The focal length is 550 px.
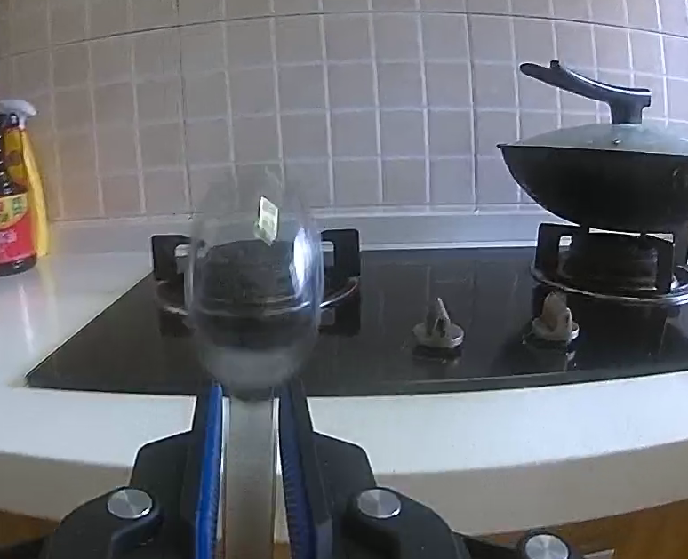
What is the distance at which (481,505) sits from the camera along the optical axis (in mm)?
278

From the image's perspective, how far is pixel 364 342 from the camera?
437 millimetres

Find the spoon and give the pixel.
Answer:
[253, 275]

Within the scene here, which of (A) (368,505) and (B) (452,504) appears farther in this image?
(B) (452,504)

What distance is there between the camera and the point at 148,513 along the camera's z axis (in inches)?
2.85

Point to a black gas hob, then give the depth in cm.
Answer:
(431, 331), 40.1 cm

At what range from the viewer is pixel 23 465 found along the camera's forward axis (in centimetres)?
26.7

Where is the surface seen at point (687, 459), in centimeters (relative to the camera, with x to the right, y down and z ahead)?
(21.9, 11.0, 27.9)

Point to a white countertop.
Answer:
[431,411]

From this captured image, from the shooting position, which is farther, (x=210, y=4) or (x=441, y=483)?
(x=210, y=4)

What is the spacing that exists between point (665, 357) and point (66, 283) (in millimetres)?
660

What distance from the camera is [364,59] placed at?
30.36 inches

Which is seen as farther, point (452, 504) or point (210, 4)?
point (210, 4)

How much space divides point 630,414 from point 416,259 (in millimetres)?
410

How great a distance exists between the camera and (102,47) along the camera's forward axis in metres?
0.746

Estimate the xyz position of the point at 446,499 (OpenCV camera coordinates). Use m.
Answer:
(0.058, 0.117, 0.275)

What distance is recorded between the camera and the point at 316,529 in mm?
76

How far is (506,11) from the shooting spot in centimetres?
75.5

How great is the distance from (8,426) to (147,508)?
0.292 meters

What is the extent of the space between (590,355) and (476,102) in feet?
1.688
